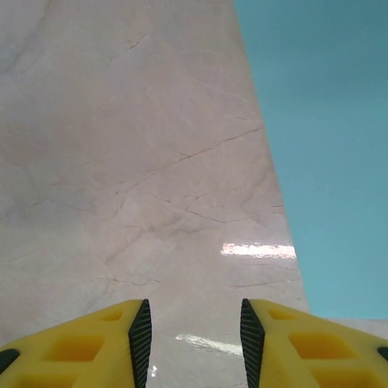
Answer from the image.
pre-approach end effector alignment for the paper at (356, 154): 8.5cm to the right; 1.9cm up.
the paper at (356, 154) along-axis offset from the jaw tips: 9.0cm.
